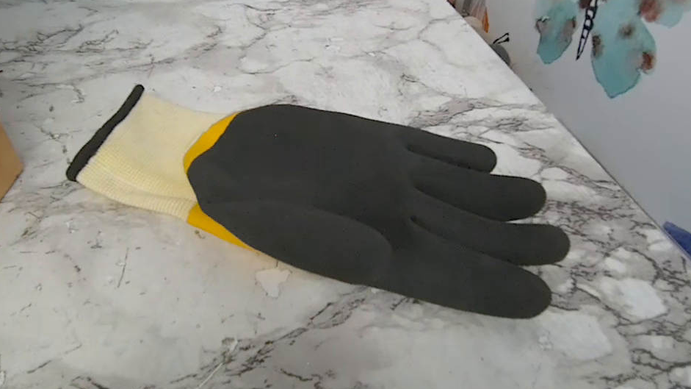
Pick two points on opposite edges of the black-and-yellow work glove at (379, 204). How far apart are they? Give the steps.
Physical size ≈ 24.1 cm
Edge pixels: (94, 135), (567, 250)
Size in pixels = √((567 − 94)² + (250 − 135)²) = 487 px
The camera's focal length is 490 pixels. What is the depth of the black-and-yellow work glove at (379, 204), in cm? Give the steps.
Depth = focal length × physical size / size in pixels = 490 × 24.1 / 487 = 24.2 cm
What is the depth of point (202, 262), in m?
0.234
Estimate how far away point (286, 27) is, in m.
0.405
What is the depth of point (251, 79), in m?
0.347
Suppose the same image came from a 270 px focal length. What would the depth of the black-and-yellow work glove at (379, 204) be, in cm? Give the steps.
Depth = focal length × physical size / size in pixels = 270 × 24.1 / 487 = 13.4 cm
